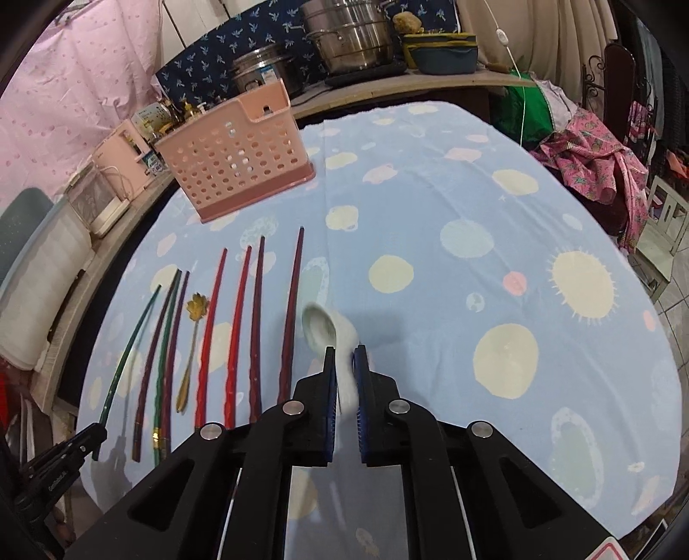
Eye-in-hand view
**Question:** Estimate the true distance between the blue tablecloth located at (430,224) and the white ceramic spoon located at (321,327). Report lengths in centimeters.
**Answer:** Roughly 13.9 cm

**Question:** Report the depth value at the white ceramic spoon located at (321,327). Report lengths in centimeters.
**Answer:** Roughly 14.6 cm

**Question:** Is the separation between the spot at pixel (190,185) and the camera under 20 cm? Yes or no?
**Answer:** No

**Question:** the blue tablecloth located at (430,224) further from lens than the spot at pixel (516,106)
Yes or no?
**Answer:** No

**Question:** depth check: the spot at pixel (556,183) vs the spot at pixel (498,135), which is farther
**Answer:** The spot at pixel (498,135)

**Question:** Estimate how far the spot at pixel (556,183) lies from the spot at pixel (361,467) in the physical scene. Report lengths in centimeters.
**Answer:** Roughly 33.5 cm

**Question:** If you measured straight from the spot at pixel (498,135) to the spot at pixel (516,106) with a ruler, what would you get (centimeters)?
**Answer:** Roughly 58.7 cm

